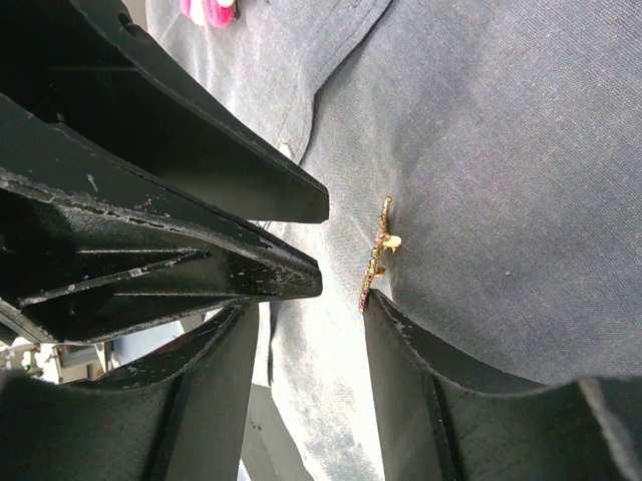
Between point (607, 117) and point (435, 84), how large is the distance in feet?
0.168

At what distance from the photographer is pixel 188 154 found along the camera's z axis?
0.403ft

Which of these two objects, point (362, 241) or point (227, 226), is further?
point (362, 241)

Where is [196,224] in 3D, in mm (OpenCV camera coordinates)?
(-31, -5, 96)

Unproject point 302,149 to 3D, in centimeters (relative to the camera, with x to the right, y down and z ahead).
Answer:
(-0.9, -4.5, 18.6)

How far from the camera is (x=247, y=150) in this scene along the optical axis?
0.120 meters

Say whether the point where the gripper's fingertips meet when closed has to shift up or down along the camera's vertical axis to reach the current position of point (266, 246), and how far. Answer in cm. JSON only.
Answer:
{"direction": "up", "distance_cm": 2.0}

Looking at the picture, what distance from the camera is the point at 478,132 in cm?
11.8

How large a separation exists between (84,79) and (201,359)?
0.083 m

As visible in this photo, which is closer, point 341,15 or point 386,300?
point 386,300

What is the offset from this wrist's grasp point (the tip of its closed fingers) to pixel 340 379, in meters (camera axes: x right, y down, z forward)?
(0.013, 0.046, 0.042)

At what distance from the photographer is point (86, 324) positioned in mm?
118

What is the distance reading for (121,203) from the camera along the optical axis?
0.280ft

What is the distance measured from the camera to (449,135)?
0.414 ft

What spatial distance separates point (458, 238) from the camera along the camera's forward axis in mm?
129

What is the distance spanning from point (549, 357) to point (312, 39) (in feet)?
0.488

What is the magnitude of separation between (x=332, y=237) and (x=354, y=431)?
93mm

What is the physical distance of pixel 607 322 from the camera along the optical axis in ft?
0.324

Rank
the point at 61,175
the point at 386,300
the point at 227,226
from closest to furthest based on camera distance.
the point at 61,175
the point at 227,226
the point at 386,300

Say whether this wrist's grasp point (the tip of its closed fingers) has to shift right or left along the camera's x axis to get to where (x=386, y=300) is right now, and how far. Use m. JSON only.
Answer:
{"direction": "right", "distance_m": 0.026}

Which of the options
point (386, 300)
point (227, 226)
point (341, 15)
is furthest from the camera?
point (341, 15)

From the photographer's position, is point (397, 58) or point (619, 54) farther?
point (397, 58)

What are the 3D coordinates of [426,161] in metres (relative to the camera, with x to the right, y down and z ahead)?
(0.036, -0.028, 0.135)

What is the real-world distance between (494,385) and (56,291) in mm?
106

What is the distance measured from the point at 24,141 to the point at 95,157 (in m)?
0.013

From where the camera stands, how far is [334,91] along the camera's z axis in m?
0.164

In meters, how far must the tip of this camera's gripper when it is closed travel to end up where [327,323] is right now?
0.048
